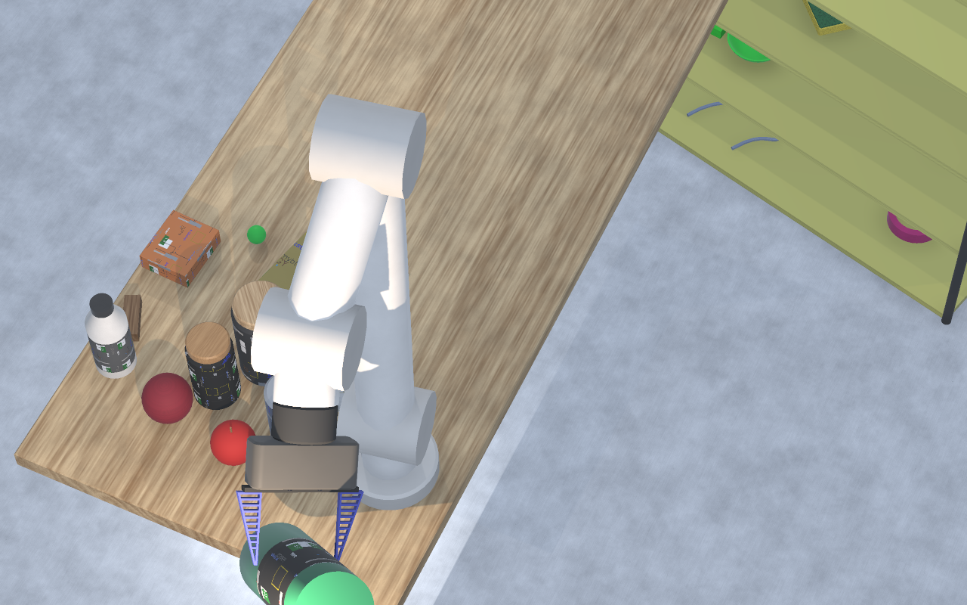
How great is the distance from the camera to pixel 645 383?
4.186m

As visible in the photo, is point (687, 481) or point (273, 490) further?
point (687, 481)

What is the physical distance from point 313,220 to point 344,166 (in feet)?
0.260

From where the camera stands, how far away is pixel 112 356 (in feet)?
10.471

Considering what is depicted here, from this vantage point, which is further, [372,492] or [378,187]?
[372,492]

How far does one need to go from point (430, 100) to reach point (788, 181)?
3.643 ft

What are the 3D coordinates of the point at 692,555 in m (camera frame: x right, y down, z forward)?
(0.342, 0.414, 4.003)

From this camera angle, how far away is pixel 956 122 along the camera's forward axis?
3994 mm

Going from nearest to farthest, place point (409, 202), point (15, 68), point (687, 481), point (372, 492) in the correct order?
point (372, 492) < point (409, 202) < point (687, 481) < point (15, 68)

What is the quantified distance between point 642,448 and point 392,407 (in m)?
1.216

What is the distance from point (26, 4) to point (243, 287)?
1.734 m

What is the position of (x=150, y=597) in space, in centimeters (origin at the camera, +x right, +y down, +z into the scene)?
(-54.1, 47.9, 397.4)

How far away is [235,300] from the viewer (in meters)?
3.123

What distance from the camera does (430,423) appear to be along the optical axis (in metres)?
3.063

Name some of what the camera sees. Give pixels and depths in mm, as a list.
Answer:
- jar [212, 365]: 3116 mm

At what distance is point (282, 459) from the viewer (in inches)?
104.62

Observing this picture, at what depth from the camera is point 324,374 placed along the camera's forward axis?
2.637 m

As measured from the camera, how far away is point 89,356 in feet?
10.684
